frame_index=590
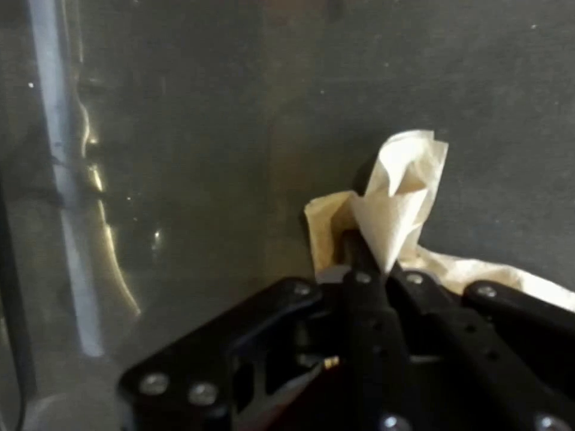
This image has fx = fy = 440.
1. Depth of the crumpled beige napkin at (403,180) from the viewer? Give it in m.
0.147 m
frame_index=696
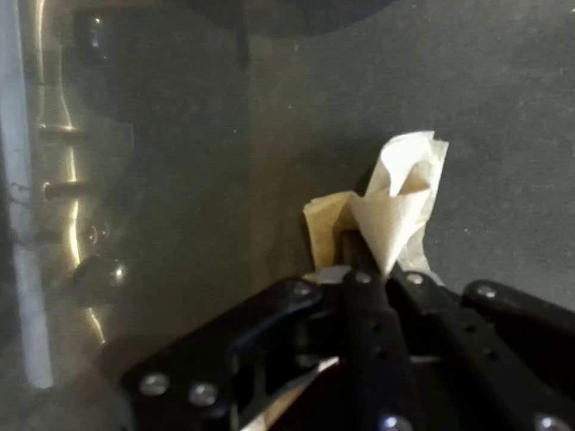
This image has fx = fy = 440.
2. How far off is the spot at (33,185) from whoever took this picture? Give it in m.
0.206 m
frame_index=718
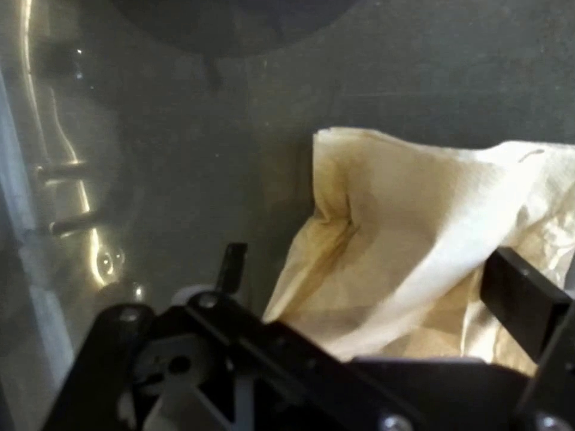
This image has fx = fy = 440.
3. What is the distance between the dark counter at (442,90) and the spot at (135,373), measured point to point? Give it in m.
0.131 m
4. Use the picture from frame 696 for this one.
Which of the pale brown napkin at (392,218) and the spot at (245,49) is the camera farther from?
the spot at (245,49)
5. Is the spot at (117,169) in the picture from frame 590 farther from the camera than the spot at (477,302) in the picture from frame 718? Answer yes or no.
yes
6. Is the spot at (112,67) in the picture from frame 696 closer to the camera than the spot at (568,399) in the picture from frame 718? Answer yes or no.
no
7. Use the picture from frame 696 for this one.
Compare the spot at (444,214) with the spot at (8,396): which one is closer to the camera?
the spot at (444,214)
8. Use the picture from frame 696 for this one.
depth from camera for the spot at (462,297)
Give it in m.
0.123 m
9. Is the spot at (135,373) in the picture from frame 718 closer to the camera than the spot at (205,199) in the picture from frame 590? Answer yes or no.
yes
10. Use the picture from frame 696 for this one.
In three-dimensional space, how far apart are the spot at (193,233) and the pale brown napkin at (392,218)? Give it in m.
0.092 m
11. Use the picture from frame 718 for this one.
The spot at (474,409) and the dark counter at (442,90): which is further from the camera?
the dark counter at (442,90)
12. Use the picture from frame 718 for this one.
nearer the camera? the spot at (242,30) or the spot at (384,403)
the spot at (384,403)
